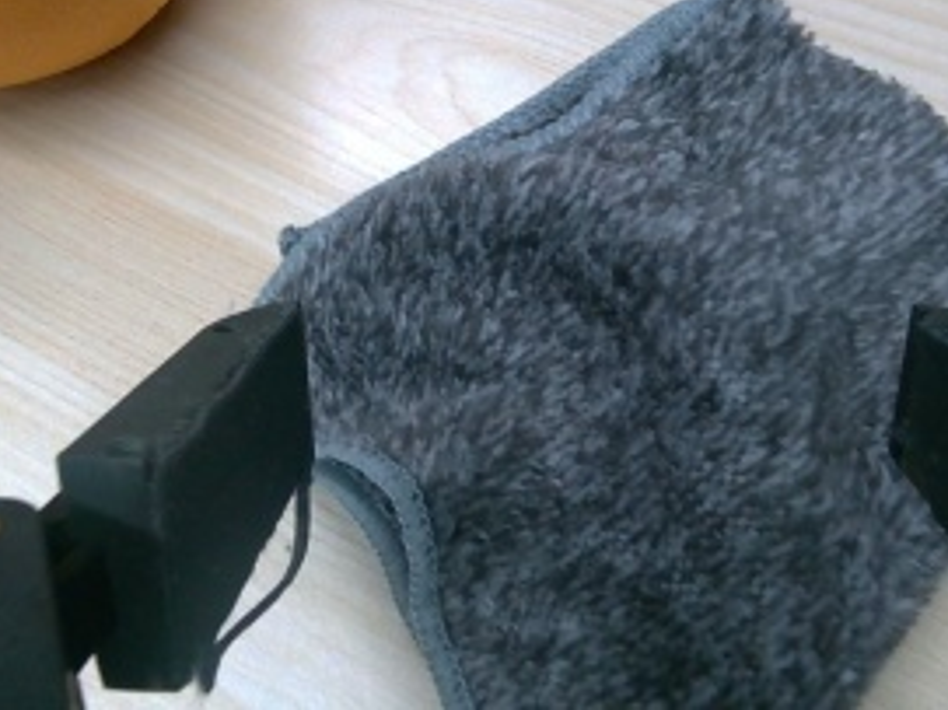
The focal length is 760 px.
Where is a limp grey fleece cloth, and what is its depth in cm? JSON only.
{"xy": [610, 299], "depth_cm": 14.6}
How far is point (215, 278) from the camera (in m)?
0.178
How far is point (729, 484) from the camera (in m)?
0.130
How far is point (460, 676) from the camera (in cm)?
13.0
